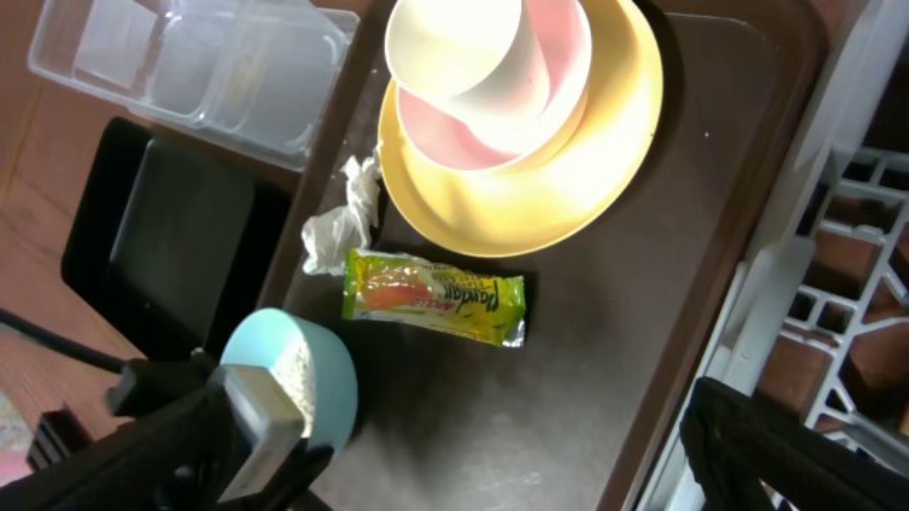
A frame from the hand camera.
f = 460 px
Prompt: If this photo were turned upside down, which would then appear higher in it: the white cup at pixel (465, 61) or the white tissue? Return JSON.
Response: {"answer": "the white tissue"}

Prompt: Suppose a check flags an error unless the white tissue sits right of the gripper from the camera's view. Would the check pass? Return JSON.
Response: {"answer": "no"}

